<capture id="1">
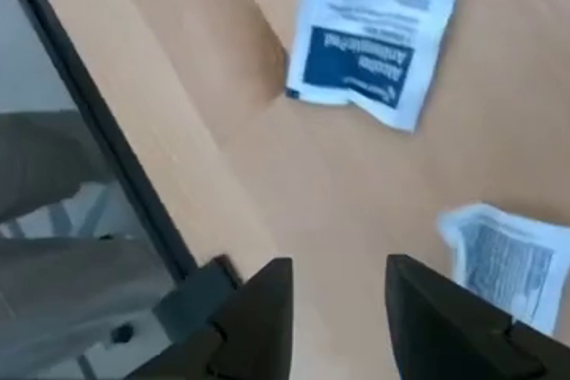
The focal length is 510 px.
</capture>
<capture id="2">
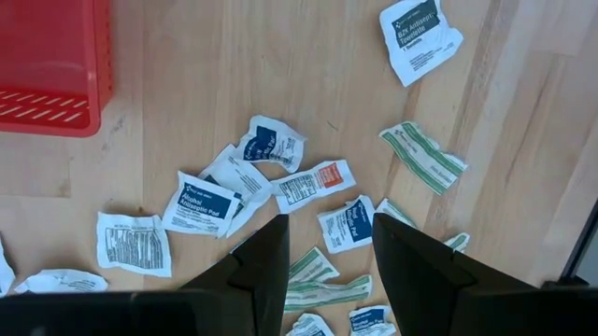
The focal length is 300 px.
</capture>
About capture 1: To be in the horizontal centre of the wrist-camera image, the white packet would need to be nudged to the left.
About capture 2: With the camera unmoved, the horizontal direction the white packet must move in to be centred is left.
